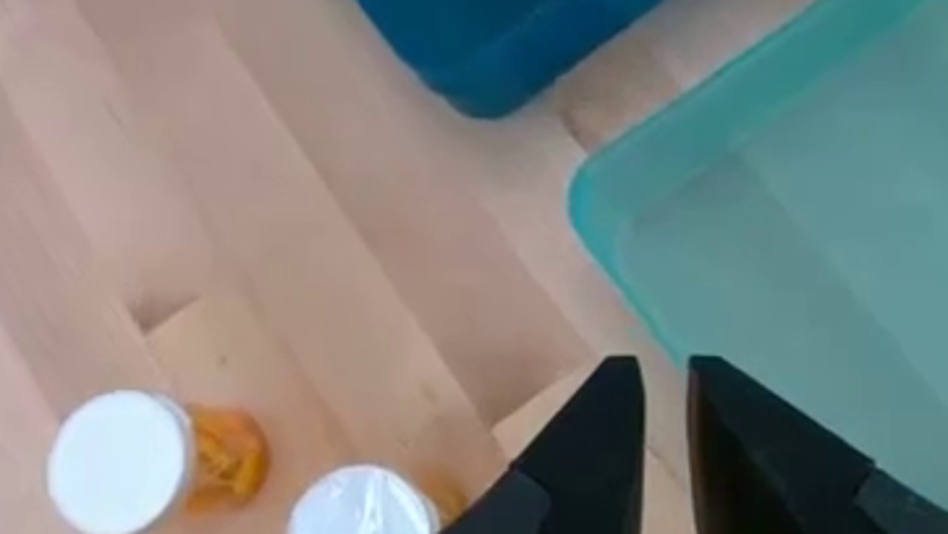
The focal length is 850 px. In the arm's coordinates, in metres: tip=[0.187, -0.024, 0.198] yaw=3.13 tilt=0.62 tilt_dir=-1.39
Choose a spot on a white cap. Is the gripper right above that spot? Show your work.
White cap: at (121, 451)
Where the gripper would land: (702, 448)
Offset right in the picture ≈ -0.174 m
Offset up in the picture ≈ -0.004 m
Picture right, in the arm's axes = (cos(yaw), sin(yaw)) = (cos(3.13), sin(3.13)) = (-1.000, 0.012)
Picture up, in the arm's axes = (-sin(yaw), cos(yaw)) = (-0.012, -1.000)
Move = offset right * picture right + offset up * picture up = -0.174 * (-1.000, 0.012) + (-0.004) * (-0.012, -1.000) = (0.174, 0.002) m
New position = tip + move = (0.187, -0.024) + (0.174, 0.002) = (0.361, -0.022) m
Length of the move = sqrt(0.174^2 + 0.002^2) = 0.174 m
Lined up (within 0.02 m)? 0.174 >= 0.02, so no
